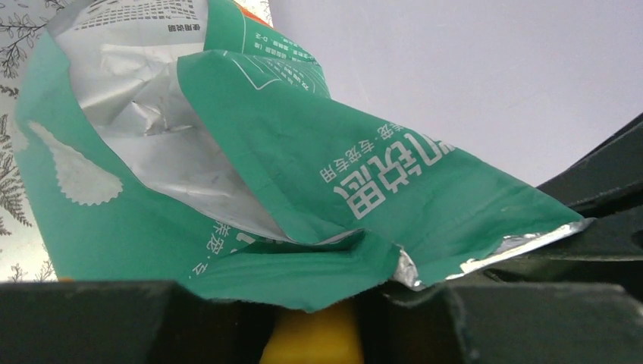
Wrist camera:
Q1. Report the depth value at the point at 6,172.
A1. 218 mm

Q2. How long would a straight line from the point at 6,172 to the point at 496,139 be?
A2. 677 mm

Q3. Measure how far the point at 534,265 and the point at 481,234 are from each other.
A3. 31 mm

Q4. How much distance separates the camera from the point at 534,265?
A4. 102 mm

